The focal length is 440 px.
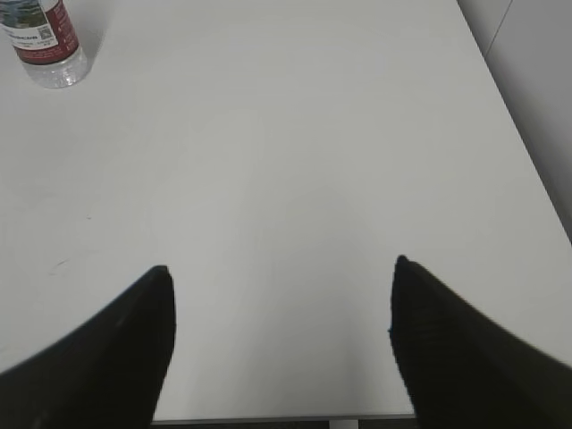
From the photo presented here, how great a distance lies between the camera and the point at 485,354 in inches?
2.99

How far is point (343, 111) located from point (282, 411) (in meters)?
0.28

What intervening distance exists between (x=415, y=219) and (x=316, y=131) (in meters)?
0.12

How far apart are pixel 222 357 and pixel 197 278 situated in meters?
0.06

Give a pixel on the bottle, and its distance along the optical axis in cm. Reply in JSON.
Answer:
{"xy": [45, 40], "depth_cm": 39.2}

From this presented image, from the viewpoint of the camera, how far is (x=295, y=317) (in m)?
0.32

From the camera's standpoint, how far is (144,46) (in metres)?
0.48

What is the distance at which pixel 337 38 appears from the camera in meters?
0.50

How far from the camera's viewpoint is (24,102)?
427mm

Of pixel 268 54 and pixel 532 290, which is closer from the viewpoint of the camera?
pixel 532 290

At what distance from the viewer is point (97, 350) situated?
79 mm

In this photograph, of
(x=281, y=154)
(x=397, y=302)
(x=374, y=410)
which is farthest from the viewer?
(x=281, y=154)

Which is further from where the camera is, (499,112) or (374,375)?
(499,112)

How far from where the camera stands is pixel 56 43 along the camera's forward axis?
39.9cm

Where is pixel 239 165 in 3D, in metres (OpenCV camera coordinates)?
(-0.043, -0.030, 0.393)

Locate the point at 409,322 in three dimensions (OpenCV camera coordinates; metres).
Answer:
(0.029, 0.030, 0.106)

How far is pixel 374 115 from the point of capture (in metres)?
0.43

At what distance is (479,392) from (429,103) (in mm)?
413
